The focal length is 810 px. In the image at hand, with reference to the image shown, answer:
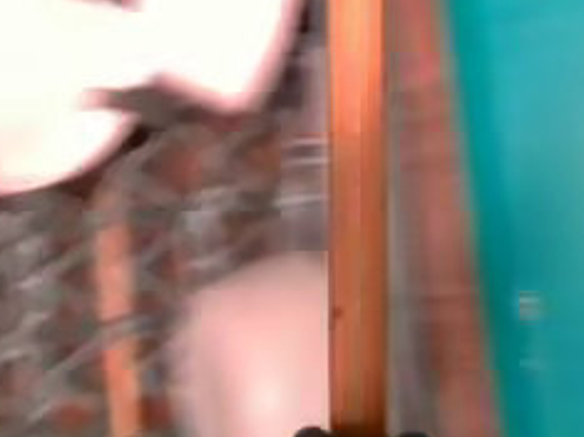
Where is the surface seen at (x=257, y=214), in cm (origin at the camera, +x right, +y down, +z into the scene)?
(-1.7, -0.2, 41.7)

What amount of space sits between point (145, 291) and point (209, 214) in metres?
0.055

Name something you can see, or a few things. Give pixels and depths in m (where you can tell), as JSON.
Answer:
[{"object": "thin wooden chopstick", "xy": [359, 108]}, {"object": "white cup", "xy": [262, 383], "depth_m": 0.300}]

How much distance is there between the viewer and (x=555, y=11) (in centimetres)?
38.1

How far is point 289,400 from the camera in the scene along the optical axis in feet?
0.970

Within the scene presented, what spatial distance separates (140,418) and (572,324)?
227 mm

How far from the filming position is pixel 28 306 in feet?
1.500

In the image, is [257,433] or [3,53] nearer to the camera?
[257,433]

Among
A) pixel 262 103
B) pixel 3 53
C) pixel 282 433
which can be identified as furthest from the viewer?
pixel 262 103

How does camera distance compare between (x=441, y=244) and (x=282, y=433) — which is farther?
(x=441, y=244)

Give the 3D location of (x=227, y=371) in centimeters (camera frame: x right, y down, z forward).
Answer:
(-2.4, 5.9, 31.9)

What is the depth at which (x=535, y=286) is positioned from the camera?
1.259 feet

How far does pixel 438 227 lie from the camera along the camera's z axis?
40.1 cm

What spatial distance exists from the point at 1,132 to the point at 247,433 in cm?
16.8

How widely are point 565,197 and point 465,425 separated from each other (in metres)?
0.123

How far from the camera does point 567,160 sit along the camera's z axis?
0.379 meters

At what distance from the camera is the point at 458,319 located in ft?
1.309

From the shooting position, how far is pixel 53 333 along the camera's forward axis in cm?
45.2
